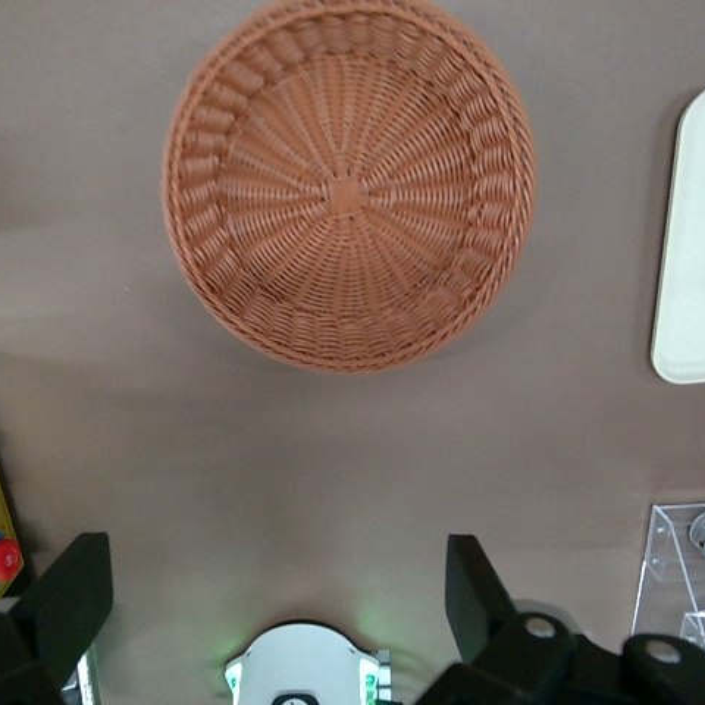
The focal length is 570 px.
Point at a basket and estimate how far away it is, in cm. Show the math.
Location: (348, 175)
Endpoints: (163, 186), (533, 186)
Apparent size = 533 - 163 = 370 px
Actual size: about 28.9 cm
Depth = focal length * actual size / apparent size = 570 * 28.9 / 370 = 44.5 cm
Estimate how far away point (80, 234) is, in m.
0.516
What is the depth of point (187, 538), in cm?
63.7
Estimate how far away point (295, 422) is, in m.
0.582
